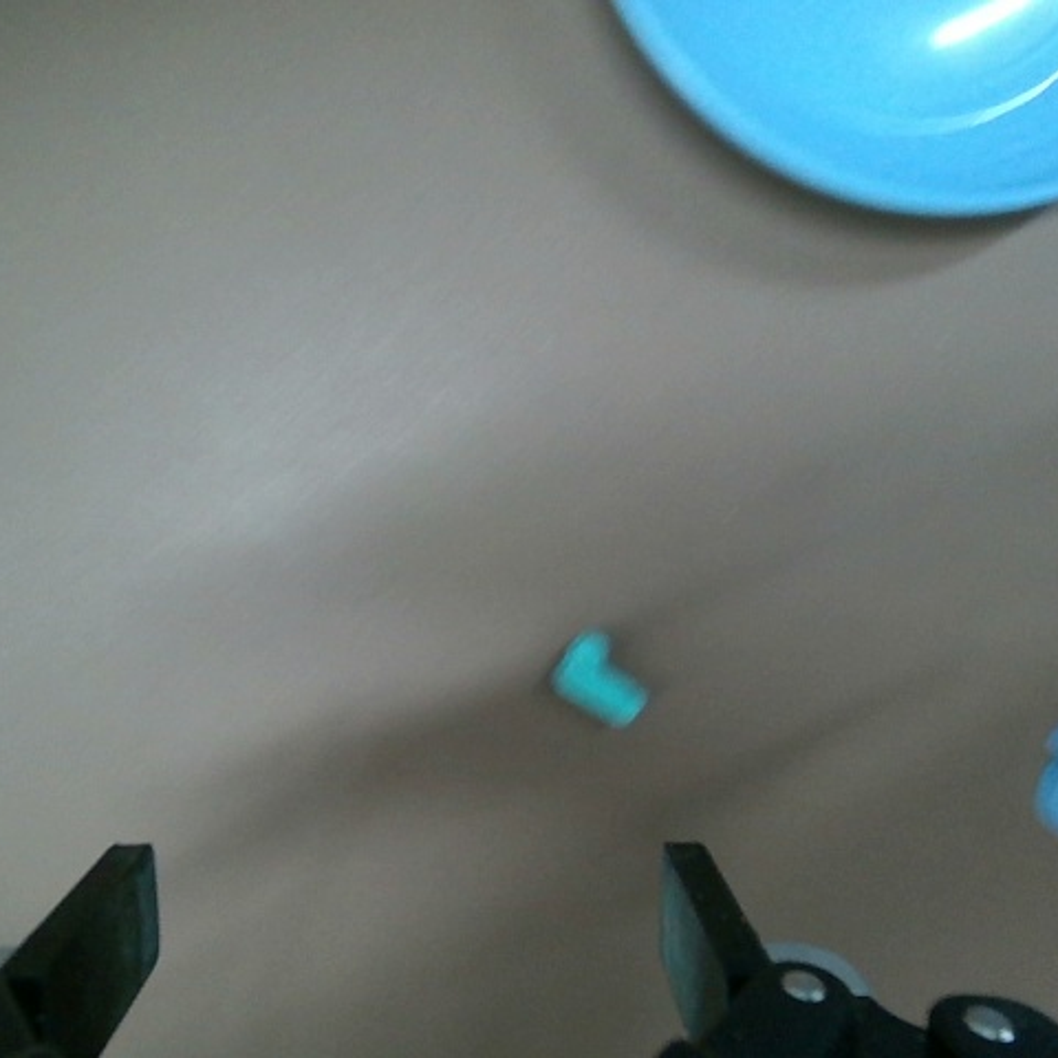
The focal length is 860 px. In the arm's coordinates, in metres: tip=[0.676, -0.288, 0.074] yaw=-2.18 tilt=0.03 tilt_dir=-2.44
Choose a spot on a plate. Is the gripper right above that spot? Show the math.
Plate: pixel (931, 109)
Spot straight below the gripper: (420, 729)
Offset right in the image ≈ 0.145 m
Offset up in the image ≈ 0.171 m
Image right, in the arm's axes = (cos(yaw), sin(yaw)) = (cos(-2.18), sin(-2.18)) = (-0.572, -0.820)
Image up, in the arm's axes = (-sin(yaw), cos(yaw)) = (0.820, -0.572)
Move = offset right × image right + offset up × image up = 0.145 × (-0.572, -0.820) + 0.171 × (0.820, -0.572) = (0.057, -0.217) m
Goal = tip + move = (0.676, -0.288) + (0.057, -0.217) = (0.733, -0.505) m
Distance to move = √(0.057² + (-0.217)²) = 0.224 m
Lined up (within 0.02 m)? 0.224 ≥ 0.02, so no
